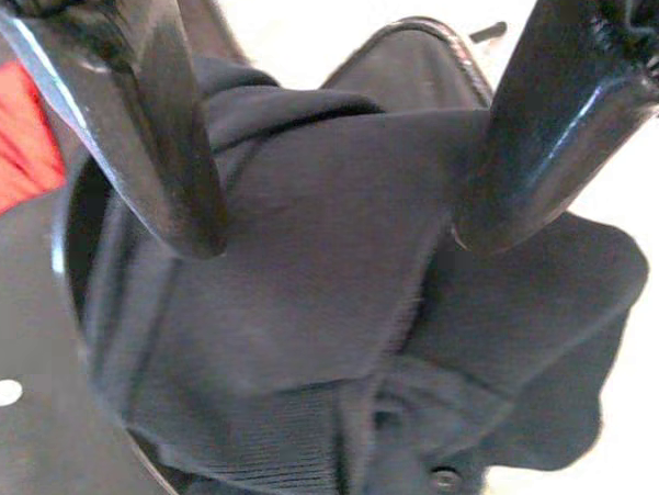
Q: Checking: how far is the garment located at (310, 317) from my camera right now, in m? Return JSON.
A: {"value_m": 0.100}
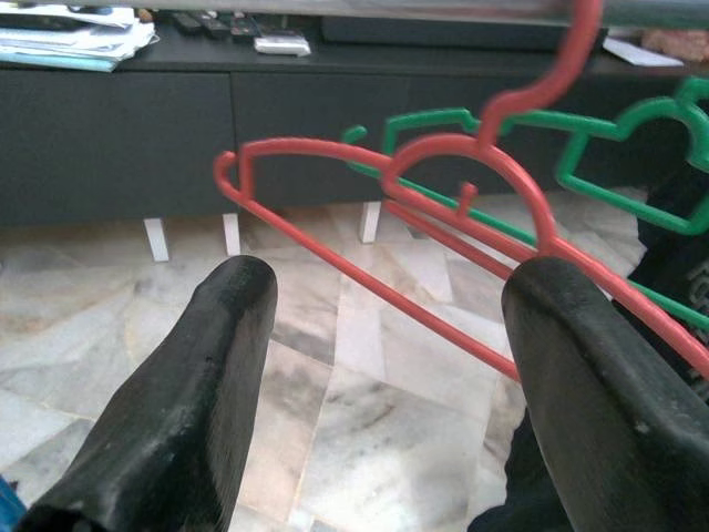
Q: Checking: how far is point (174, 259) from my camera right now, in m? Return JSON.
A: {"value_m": 1.167}
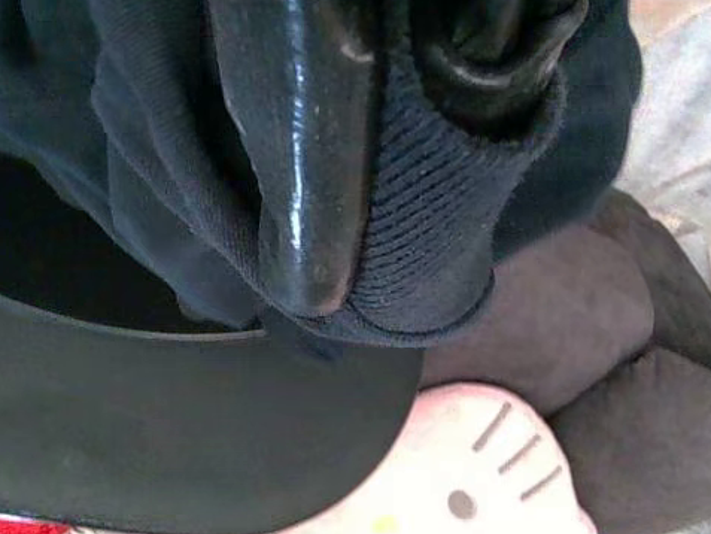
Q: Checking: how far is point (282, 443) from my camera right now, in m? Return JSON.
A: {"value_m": 0.339}
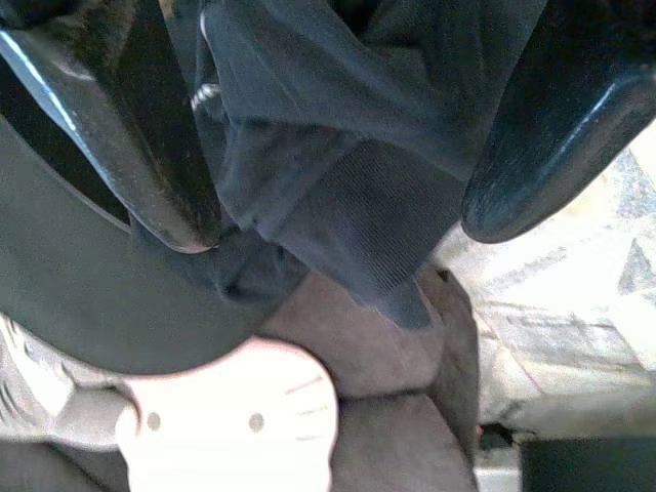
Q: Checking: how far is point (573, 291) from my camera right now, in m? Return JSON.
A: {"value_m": 0.910}
